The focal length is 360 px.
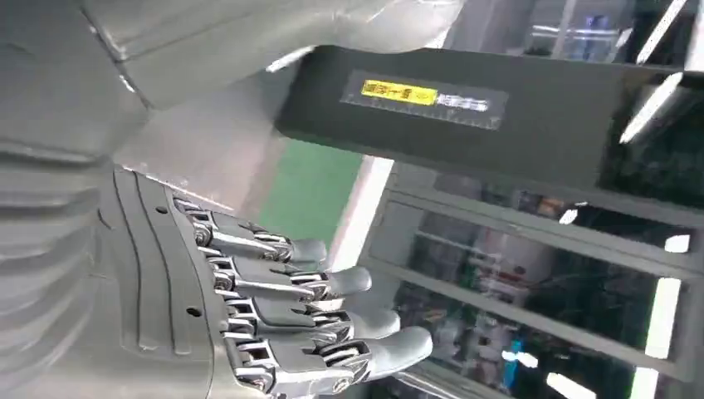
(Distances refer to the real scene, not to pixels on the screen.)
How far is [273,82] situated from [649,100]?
0.435 m

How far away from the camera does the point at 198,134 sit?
41.1 centimetres

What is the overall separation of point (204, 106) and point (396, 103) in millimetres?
231

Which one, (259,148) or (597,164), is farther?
(259,148)

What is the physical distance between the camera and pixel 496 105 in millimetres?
411

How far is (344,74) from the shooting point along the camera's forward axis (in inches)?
19.61

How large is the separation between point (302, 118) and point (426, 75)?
0.176 m

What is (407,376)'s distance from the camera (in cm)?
239.0

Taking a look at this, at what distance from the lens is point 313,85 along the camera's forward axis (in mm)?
511

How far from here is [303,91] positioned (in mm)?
515

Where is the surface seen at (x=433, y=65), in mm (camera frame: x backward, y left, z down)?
(-453, -103, -172)

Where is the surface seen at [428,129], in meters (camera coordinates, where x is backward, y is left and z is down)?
(-0.432, -0.092, -0.087)

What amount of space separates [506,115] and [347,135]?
0.193 meters

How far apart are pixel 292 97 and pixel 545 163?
341 mm

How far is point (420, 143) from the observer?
16.98 inches

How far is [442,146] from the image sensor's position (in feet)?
1.379

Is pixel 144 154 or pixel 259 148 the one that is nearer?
pixel 144 154

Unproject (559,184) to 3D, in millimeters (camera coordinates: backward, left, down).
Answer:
(-365, -212, -18)

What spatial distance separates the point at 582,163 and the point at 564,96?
0.079m

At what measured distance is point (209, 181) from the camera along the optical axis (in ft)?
1.455
